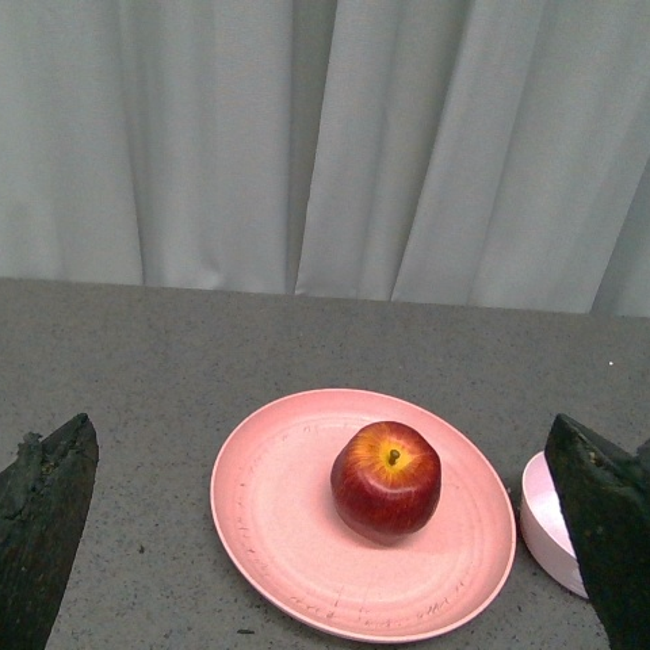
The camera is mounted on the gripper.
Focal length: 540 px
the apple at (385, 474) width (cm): 8
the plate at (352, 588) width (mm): 222
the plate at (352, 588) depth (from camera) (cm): 37
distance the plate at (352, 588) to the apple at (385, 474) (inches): 3
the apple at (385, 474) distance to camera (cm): 37
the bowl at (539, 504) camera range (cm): 42
